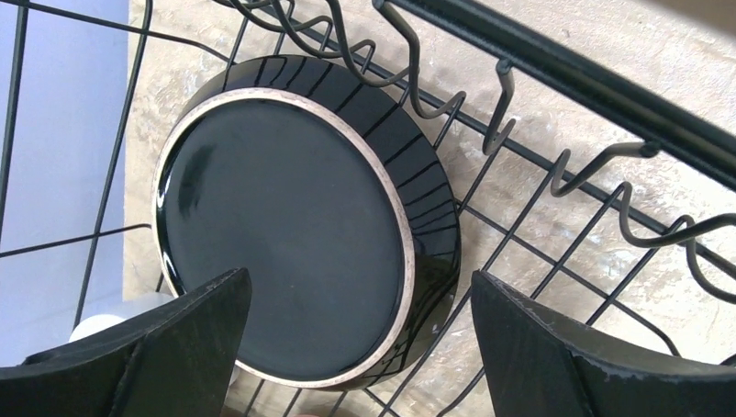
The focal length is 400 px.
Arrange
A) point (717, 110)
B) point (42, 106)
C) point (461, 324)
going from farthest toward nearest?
1. point (42, 106)
2. point (461, 324)
3. point (717, 110)

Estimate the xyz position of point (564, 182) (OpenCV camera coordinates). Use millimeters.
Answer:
(98, -13, 193)

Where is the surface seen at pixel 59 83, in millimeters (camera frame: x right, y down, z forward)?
(-218, -88, 283)

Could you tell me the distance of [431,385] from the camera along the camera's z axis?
248 mm

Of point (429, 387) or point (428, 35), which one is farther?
point (429, 387)

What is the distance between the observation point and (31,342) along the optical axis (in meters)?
0.315

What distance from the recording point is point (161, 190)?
24.2 cm

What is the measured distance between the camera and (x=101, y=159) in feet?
1.058

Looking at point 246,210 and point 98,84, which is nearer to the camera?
point 246,210

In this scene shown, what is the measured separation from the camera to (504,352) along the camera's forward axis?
10.6 cm

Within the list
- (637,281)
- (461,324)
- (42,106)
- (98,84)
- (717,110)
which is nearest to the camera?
(717,110)

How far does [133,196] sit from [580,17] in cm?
33.6

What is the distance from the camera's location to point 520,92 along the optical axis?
19.5cm

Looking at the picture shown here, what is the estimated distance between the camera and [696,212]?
0.570 feet

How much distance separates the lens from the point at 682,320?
7.24 inches

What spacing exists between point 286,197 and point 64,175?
21.4 cm

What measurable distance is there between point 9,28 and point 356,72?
8.97 inches

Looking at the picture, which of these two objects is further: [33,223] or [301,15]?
[33,223]

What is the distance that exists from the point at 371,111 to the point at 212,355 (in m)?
0.126

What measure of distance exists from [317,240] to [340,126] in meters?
0.060

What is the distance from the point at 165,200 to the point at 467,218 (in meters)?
0.180

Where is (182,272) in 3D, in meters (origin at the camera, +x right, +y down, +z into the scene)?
(-0.116, 0.040, 0.249)

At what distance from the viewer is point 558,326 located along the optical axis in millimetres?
87
